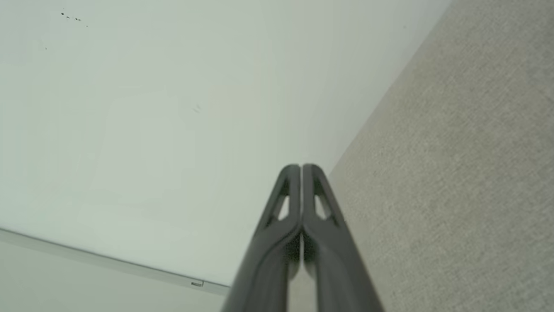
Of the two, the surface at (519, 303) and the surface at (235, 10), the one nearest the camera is the surface at (519, 303).
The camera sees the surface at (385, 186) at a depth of 33.3 cm.
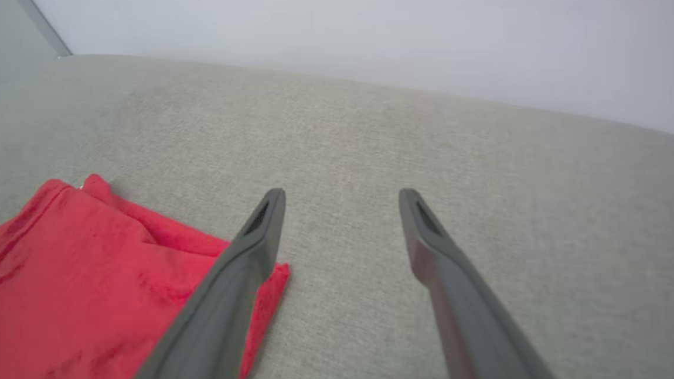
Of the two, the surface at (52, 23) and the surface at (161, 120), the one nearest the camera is the surface at (161, 120).
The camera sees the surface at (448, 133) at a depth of 30.5 cm.
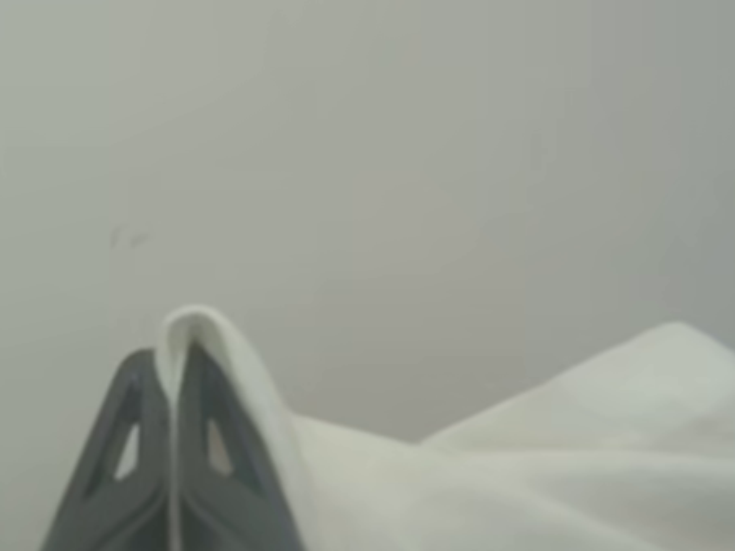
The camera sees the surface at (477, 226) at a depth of 47.4 cm.
